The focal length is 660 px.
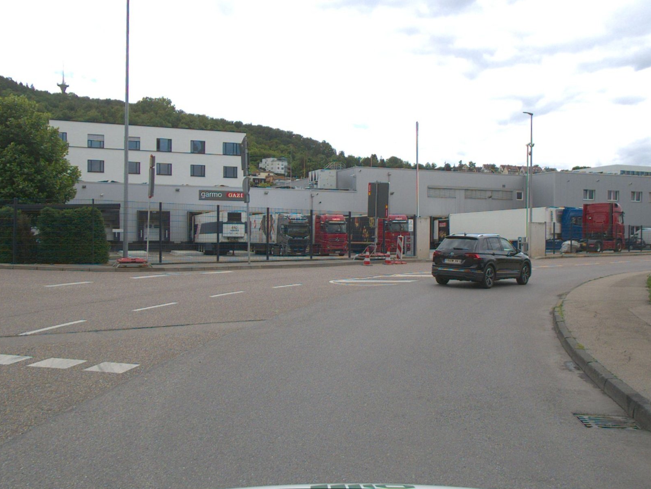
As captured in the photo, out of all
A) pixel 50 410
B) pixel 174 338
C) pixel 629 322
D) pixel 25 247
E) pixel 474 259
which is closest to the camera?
pixel 50 410

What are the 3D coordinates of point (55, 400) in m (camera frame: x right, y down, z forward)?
(-2.46, 1.35, 6.01)

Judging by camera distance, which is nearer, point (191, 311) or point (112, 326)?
point (112, 326)

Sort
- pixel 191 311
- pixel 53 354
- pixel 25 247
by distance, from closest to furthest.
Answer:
pixel 53 354, pixel 191 311, pixel 25 247

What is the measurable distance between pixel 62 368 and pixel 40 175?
107 ft

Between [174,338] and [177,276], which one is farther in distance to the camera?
[177,276]

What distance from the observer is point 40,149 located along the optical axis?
3740cm

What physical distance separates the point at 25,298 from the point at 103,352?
641 centimetres

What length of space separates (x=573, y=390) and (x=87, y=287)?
12256 mm

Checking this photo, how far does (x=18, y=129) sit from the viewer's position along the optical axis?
37.0 meters

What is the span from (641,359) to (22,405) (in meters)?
6.95

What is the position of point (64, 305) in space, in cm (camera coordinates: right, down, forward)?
(-501, 111, 1263)

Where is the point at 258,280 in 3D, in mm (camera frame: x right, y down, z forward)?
(-1981, 1036, 19571)

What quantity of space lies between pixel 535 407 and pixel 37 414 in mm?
4585

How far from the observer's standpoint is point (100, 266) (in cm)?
2125

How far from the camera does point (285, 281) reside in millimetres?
19845

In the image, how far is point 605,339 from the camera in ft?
31.8

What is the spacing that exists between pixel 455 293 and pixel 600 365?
9911 mm

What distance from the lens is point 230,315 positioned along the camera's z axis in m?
12.0

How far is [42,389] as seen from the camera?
629 cm

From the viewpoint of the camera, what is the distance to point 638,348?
8.89 metres

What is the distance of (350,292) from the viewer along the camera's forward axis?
56.4ft

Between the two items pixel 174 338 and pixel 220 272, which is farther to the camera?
pixel 220 272
